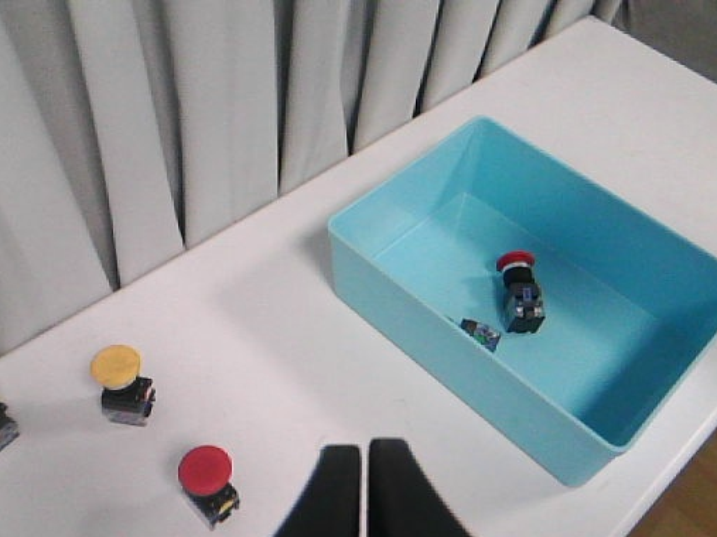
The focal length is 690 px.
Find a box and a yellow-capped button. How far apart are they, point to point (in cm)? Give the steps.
Box: pixel (638, 300), depth ≈ 72.4 cm
Yellow-capped button: pixel (116, 363), depth ≈ 55.0 cm
Offset in the image plane ≈ 47.9 cm
Depth offset = 72.4 - 55.0 = 17.4 cm
Straight-line distance = √(offset in the image plane² + depth offset²) = √(47.9² + 17.4²) = 51.0 cm
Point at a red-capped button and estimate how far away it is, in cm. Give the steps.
Pixel: (204, 469)
Edge pixels: (178, 470), (231, 470)
Span in the image = 231 - 178 = 53 px
Physical span ≈ 3.7 cm
Depth = focal length × physical span / span in the image = 690 × 3.7 / 53 = 48.2 cm
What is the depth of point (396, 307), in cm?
62.5
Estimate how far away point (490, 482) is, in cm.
60.3
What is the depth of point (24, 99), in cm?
47.1
